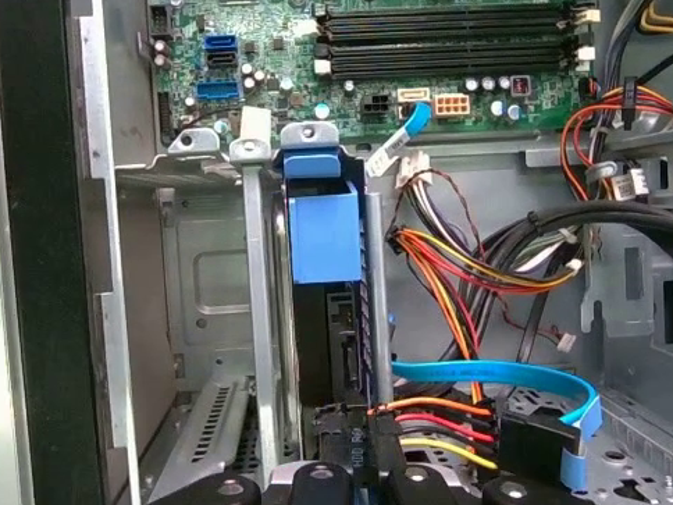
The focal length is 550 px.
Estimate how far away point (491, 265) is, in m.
0.271
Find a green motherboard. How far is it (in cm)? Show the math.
Position in the image: (285, 11)
Opposite edges: (150, 13), (583, 13)
Apparent span = 583 - 150 = 433 px
Actual span ≈ 23.4 cm
Depth = focal length × actual span / apparent span = 550 × 23.4 / 433 = 29.7 cm
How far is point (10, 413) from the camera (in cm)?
32.3
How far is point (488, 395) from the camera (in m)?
0.313
